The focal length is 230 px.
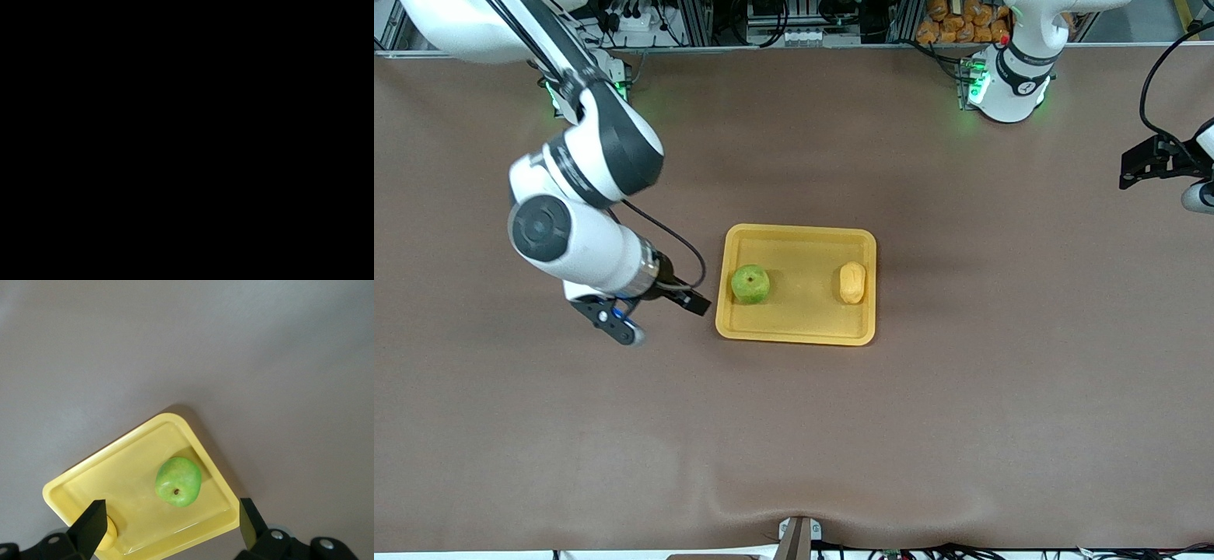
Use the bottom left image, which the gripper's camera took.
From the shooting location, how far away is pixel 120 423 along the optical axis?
0.410 m

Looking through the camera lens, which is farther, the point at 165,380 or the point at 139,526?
the point at 139,526

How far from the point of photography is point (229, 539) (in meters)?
0.482

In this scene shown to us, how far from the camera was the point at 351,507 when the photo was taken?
0.431 meters

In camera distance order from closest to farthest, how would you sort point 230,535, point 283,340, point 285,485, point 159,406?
point 283,340 → point 159,406 → point 285,485 → point 230,535

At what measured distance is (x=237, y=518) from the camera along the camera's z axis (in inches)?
16.60

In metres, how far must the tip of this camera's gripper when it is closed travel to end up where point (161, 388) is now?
0.250

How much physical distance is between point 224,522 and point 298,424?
23.1cm

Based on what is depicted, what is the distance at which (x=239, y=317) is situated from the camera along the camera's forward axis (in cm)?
33.8

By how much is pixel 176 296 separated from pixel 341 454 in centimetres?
38.4

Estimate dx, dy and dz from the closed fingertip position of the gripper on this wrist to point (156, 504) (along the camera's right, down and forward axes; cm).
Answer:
(-5.3, 11.0, 29.4)

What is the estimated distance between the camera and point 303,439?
39.4cm

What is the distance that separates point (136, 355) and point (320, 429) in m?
0.333

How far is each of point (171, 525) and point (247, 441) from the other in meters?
0.240

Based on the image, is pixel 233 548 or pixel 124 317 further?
pixel 233 548

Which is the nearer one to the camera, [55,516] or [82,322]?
[82,322]

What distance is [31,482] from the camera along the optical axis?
0.467 metres

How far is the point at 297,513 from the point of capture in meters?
0.446

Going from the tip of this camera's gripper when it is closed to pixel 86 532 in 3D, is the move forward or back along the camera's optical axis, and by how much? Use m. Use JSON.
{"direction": "back", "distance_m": 0.045}

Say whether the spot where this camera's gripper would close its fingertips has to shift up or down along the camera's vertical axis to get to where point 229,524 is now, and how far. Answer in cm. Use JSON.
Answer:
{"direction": "down", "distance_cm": 13.7}

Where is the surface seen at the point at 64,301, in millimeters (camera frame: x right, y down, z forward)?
(-193, -187, 349)

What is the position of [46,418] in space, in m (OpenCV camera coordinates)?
(-0.264, -0.003, 0.418)

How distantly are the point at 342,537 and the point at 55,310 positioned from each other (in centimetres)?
67.5

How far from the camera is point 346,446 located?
1.285 ft

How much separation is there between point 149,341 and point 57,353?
0.160 m

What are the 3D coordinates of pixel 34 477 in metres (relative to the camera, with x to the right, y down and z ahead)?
(-0.317, 0.117, 0.463)

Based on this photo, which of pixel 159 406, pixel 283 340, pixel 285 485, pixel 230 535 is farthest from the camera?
pixel 230 535
